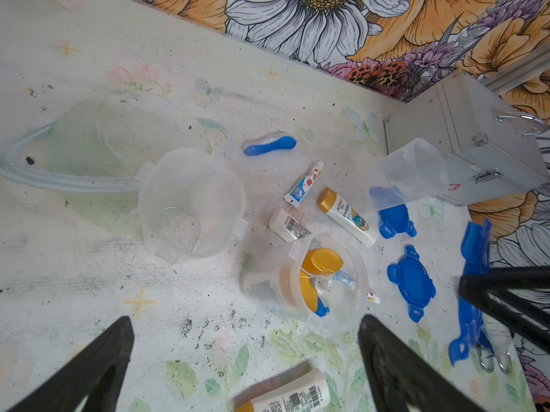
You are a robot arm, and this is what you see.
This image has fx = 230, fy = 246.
Q: Along the gripper's forward direction, how far do the fingertips have left to the tipped cup at <404, 174>?
A: 242 mm
Q: Identify whether the tipped cup at <404, 174> is left or right of the gripper in the image.
A: right
